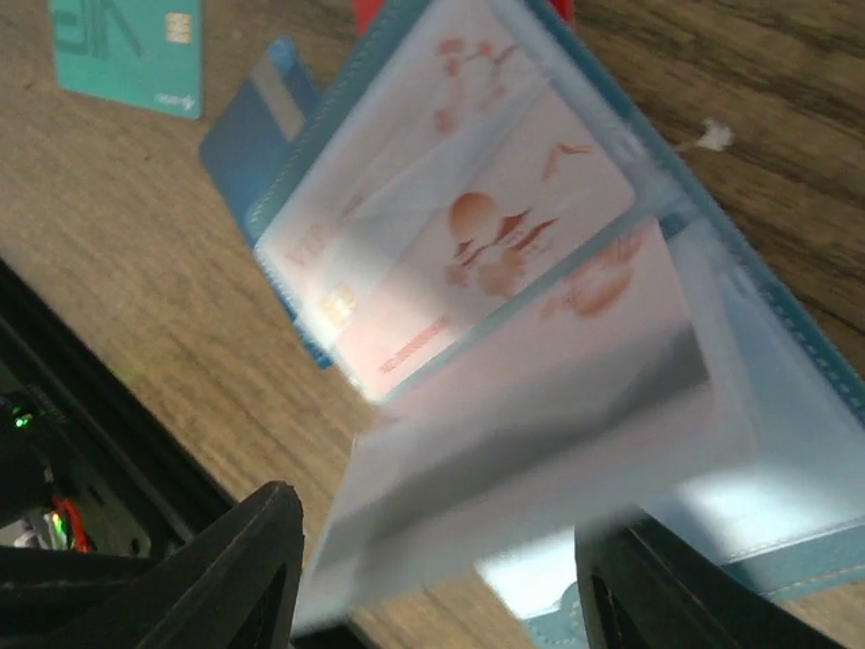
**To start with the rightmost of the two items in the image, which should the arm pick up, the pocket near [458, 257] or the blue card near [265, 127]?
a) the pocket
b) the blue card**
a) the pocket

**Someone named the side of the teal card near [127, 46] that the pocket near [458, 257] is on and got it wrong. Which side did they name, right or left?
a) left
b) right**
a) left

**Suppose a half-photo thumbnail must exclude the teal card near [127, 46]. Which half, left or right, should it show?
a) left
b) right**
b) right

**If both were the same real size, which would look smaller in the photo: the pocket near [458, 257] or the teal card near [127, 46]?
a) the pocket
b) the teal card**
b) the teal card

**If a lamp at the camera lit two equally pale objects, which would get more light, the teal card near [127, 46] or the pocket near [458, 257]?
a) the teal card
b) the pocket**
b) the pocket

